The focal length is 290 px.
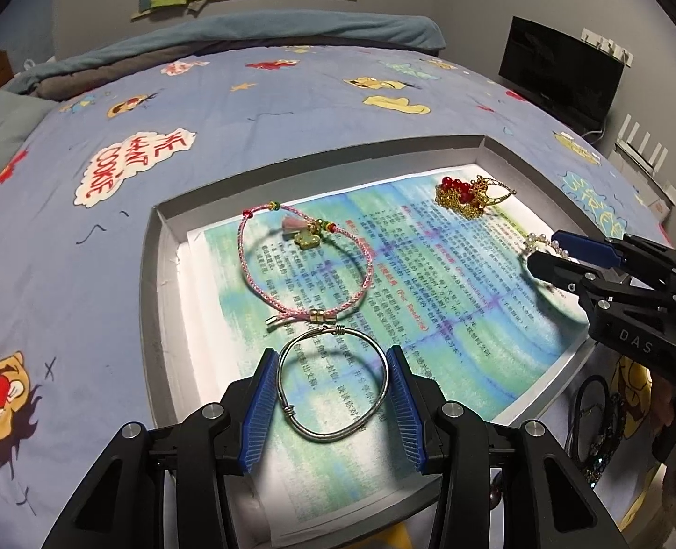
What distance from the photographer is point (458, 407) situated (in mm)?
74

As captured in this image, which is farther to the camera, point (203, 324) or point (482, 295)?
point (482, 295)

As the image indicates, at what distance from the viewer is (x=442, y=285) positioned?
16.1 centimetres

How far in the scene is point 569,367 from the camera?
3.84 inches

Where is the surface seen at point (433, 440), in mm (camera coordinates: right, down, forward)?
(26, 44, 65)

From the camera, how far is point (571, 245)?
0.528 ft

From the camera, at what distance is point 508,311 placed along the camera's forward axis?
0.491 ft

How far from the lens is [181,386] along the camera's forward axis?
0.341 ft

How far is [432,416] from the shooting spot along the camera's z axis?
0.074 m

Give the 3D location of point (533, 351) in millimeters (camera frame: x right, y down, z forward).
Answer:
(112, 42, 132)

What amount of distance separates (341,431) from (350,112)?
1.150 ft

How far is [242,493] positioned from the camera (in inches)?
3.35

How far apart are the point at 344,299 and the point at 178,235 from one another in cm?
11.8

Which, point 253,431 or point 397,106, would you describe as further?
point 397,106

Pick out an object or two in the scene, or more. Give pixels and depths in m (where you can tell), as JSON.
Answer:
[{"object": "pink cord bracelet", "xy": [304, 269]}, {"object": "shallow grey tray", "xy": [161, 276], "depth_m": 0.136}, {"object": "silver bangle", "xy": [333, 390]}]

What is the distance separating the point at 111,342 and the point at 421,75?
2.507 ft

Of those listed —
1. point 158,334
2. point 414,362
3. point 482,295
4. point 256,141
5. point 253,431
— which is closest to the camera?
point 253,431

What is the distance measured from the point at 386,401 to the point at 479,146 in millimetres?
253
